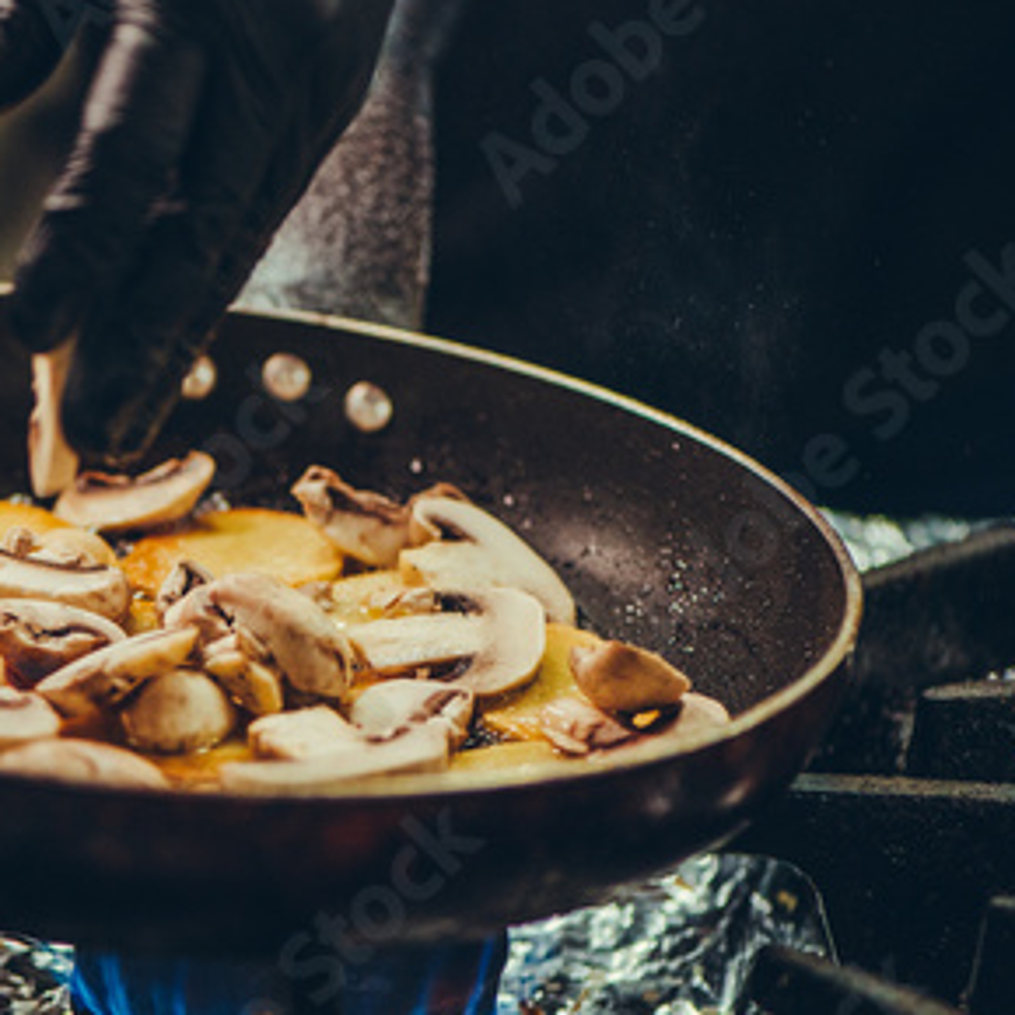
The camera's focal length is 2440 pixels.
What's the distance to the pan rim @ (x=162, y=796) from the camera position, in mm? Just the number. 409
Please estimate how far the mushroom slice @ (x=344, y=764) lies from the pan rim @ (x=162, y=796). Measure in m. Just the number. 0.057
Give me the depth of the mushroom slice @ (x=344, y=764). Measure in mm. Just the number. 454
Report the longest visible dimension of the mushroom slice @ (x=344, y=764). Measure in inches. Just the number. 1.7
